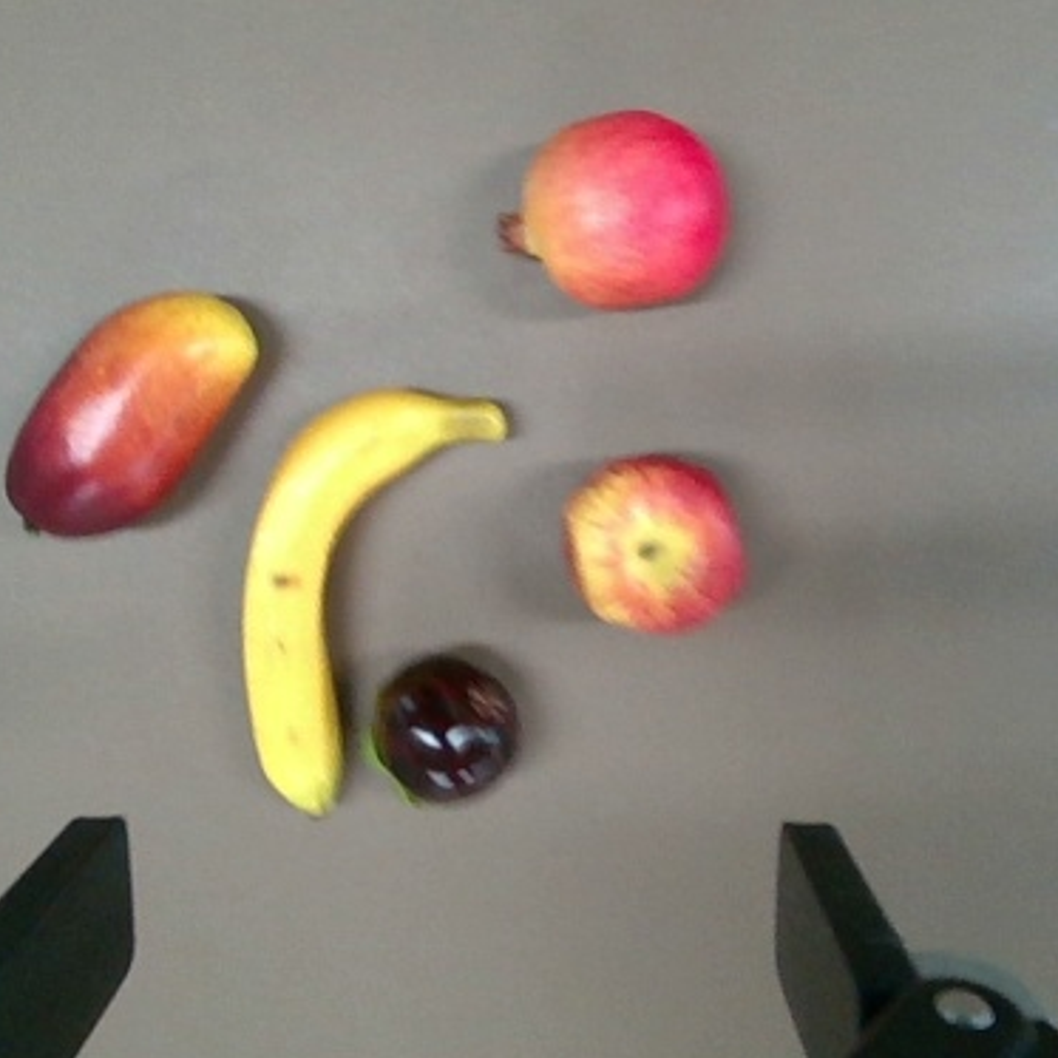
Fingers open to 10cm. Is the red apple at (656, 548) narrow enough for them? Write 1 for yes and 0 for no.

1

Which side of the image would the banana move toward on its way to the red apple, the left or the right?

Right

